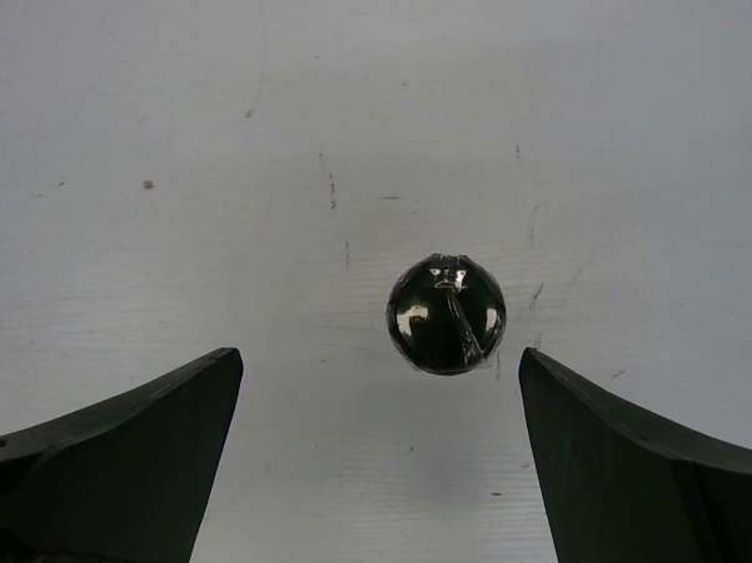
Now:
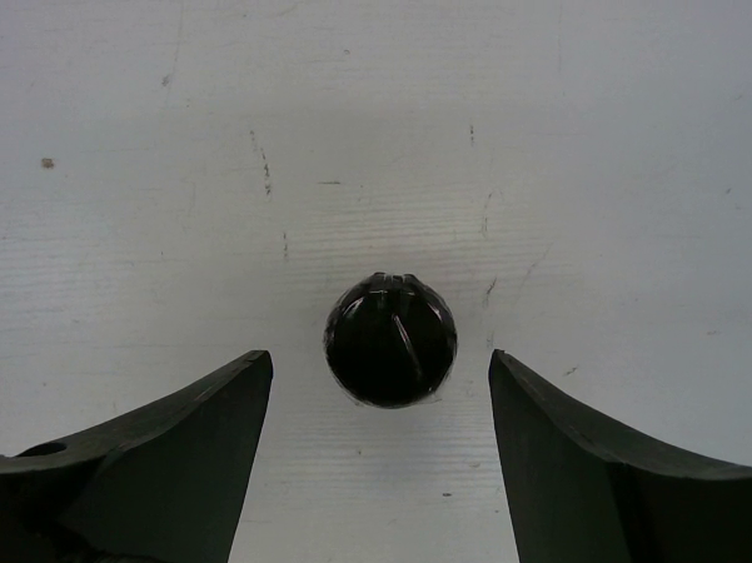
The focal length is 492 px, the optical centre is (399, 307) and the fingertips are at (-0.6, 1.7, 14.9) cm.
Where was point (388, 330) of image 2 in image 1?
[443, 303]
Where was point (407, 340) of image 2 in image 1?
[460, 312]
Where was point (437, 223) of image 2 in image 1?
[486, 233]
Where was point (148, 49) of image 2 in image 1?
[236, 88]
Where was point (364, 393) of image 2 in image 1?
[421, 360]
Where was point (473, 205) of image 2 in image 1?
[520, 217]
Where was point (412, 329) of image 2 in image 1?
[465, 302]
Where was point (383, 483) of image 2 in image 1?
[434, 480]
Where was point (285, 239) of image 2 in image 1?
[348, 248]
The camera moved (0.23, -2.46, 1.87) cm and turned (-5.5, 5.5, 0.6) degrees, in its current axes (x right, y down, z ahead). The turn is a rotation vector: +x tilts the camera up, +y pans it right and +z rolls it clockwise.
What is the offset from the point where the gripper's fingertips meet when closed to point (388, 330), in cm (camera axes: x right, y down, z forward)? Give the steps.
Match in image 1: (443, 303)
Lens distortion: small
Corrected for the turn = (443, 303) rotated by (5.5, -5.5, -0.6) degrees = (395, 255)
Parallax in y = 255 − 330 = -75 px
Pixels from centre = 255 − 307 = -52 px
Depth = (focal length × move down − pixels from centre × move ahead) ÷ parallax = (492 × (-2.46) − (-52) × 1.87) ÷ (-75) = (-1210.32 − (-97.24)) ÷ (-75) = -1113.08 ÷ (-75) = 14.8 cm
Right of the camera = (x − centre x) × depth ÷ focal length = (388 − 399) × 14.8 ÷ 492 = -0.3 cm
Down from the camera = (y − centre y) × depth ÷ focal length = (330 − 307) × 14.8 ÷ 492 = 0.7 cm
Offset = (right, down, depth) − fingertips = (-0.3, 0.7, 14.8) − (-0.6, 1.7, 14.9) = (0.3, -1.0, -0.1) cm
Between the fingers? maybe
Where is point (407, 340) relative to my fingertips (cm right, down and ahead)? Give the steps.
Match in image 1: (460, 312)
Lens distortion: small
Corrected for the turn = (460, 312) rotated by (5.5, -5.5, -0.6) degrees = (412, 264)
Parallax in y = 264 − 340 = -76 px
Pixels from centre = 264 − 307 = -43 px
Depth = (focal length × move down − pixels from centre × move ahead) ÷ parallax = (492 × (-2.46) − (-43) × 1.87) ÷ (-76) = (-1210.32 − (-80.41)) ÷ (-76) = -1129.91 ÷ (-76) = 14.9 cm
Right of the camera = (x − centre x) × depth ÷ focal length = (407 − 399) × 14.9 ÷ 492 = 0.2 cm
Down from the camera = (y − centre y) × depth ÷ focal length = (340 − 307) × 14.9 ÷ 492 = 1.0 cm
Offset = (right, down, depth) − fingertips = (0.2, 1.0, 14.9) − (-0.6, 1.7, 14.9) = (0.8, -0.7, 0.0) cm
Between the fingers? yes
